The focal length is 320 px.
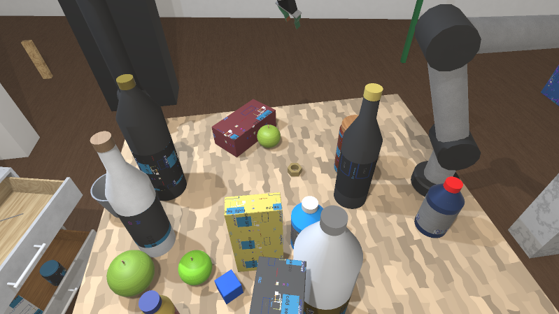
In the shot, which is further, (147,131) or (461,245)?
(461,245)

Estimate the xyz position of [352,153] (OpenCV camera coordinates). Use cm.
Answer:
(14.1, -0.7, 61.8)

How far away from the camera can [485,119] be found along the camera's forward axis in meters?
2.33

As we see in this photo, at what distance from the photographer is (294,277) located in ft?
1.09

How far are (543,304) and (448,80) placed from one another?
43.9cm

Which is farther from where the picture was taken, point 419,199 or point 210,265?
point 419,199

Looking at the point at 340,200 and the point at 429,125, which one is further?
the point at 429,125

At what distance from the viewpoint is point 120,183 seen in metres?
0.51

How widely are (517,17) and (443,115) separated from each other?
19.4 centimetres

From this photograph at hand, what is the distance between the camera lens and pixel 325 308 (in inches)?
16.88

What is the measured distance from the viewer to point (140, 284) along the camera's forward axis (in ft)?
1.86

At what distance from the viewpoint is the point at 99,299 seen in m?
0.60

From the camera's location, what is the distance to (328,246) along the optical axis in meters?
0.36

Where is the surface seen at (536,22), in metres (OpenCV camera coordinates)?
(0.438, -0.229, 0.548)

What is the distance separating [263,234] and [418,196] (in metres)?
0.42

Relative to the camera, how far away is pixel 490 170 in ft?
6.52

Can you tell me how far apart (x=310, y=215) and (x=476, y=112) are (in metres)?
2.35

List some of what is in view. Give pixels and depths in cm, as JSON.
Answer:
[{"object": "nut", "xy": [294, 166], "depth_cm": 81.8}, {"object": "bottle", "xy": [440, 208], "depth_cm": 61.5}]
